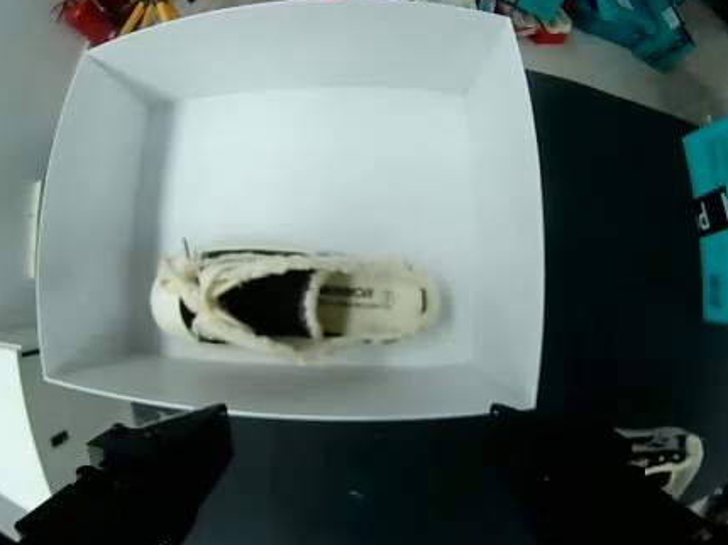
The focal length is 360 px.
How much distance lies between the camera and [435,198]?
349 millimetres

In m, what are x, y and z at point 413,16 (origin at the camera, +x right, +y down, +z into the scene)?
(0.040, -0.201, 0.226)

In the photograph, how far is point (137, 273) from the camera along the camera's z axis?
0.336 m

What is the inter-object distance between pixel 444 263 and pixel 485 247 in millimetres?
48

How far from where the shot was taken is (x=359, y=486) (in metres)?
0.336

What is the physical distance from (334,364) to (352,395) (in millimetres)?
97

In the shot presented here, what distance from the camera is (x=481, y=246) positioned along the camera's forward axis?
32.1 centimetres

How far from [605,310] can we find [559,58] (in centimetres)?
130.8

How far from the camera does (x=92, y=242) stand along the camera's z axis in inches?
10.56

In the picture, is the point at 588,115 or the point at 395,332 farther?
the point at 588,115

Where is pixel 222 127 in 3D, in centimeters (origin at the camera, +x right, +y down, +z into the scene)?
(-15.2, -15.8, 34.4)

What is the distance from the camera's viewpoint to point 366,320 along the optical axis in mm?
311

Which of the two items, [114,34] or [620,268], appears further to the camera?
[114,34]

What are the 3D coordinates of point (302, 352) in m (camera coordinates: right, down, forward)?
(-0.044, 0.057, 0.246)

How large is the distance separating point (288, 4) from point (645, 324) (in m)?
0.515

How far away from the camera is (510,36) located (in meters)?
0.214

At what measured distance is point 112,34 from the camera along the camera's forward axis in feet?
2.988

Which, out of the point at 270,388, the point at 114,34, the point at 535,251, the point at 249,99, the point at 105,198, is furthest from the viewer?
the point at 114,34

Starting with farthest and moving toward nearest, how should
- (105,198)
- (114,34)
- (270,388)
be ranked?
(114,34)
(105,198)
(270,388)

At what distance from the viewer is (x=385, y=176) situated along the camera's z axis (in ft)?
1.140

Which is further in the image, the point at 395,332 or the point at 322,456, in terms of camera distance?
the point at 322,456

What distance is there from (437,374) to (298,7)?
329 millimetres

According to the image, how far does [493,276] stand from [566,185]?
172mm
